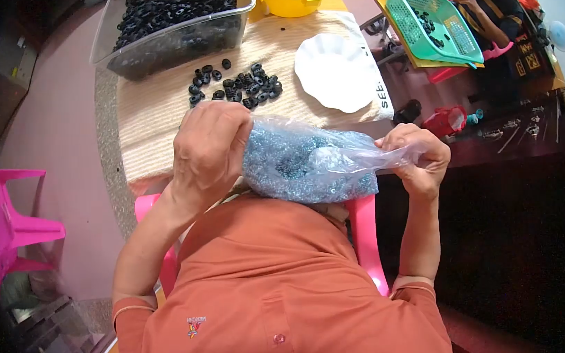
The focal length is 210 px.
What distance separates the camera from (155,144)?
0.357 m

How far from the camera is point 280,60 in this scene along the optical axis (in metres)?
0.396

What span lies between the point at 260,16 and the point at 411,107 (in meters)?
0.956

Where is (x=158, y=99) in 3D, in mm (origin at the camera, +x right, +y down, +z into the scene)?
(-250, -149, 354)

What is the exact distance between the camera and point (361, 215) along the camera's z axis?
16.73 inches

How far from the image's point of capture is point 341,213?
1.440 ft

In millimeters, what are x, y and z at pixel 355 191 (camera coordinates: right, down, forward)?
(129, 27, 361)

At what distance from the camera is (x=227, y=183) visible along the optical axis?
233 mm

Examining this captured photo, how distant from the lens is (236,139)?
0.225m

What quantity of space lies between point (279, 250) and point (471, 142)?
1405mm

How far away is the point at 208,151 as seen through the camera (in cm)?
19.4

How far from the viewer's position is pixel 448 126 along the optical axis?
82.2 cm

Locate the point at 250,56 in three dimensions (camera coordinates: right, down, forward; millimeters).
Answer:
(-68, -242, 380)

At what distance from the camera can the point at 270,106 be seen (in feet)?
1.271

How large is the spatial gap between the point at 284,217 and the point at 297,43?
0.369m
